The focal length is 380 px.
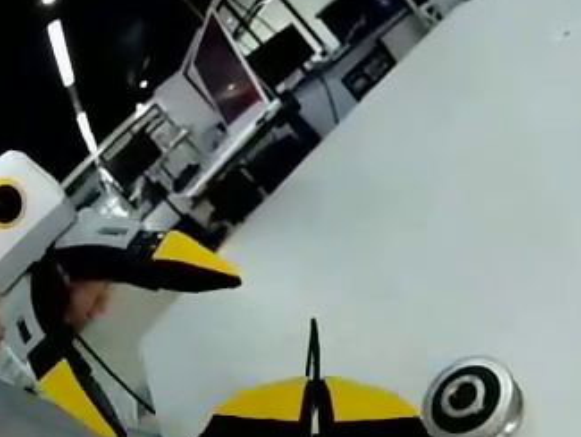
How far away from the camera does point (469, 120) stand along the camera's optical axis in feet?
1.167

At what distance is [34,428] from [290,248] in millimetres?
334

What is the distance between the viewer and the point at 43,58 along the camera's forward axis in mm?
2659

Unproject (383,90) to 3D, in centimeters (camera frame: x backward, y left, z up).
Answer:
(-71.4, -18.6, 25.6)

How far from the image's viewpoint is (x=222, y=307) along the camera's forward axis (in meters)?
0.442

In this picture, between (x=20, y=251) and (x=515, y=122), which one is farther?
(x=515, y=122)

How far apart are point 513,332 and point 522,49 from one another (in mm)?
404

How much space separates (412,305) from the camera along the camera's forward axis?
0.225 metres

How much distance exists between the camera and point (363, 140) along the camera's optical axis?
0.558 meters

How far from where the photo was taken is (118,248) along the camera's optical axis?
0.190 meters

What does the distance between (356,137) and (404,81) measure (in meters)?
0.174

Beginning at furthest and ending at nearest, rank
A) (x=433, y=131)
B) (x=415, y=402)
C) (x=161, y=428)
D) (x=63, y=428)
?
(x=433, y=131) > (x=161, y=428) > (x=63, y=428) > (x=415, y=402)

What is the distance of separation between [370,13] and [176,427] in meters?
2.572

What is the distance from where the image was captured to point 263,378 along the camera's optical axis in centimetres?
27.3

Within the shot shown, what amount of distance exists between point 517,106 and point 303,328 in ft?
0.921

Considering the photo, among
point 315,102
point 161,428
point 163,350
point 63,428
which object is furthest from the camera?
point 315,102

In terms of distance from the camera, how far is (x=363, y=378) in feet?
0.675

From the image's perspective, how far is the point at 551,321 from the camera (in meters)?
0.142

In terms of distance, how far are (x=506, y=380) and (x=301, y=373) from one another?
6.07 inches

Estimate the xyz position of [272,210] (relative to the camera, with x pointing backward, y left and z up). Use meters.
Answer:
(-0.611, 0.029, 0.013)

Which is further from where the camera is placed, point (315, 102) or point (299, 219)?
point (315, 102)

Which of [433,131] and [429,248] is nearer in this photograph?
[429,248]

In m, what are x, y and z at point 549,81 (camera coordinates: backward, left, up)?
(-0.288, -0.252, 0.130)
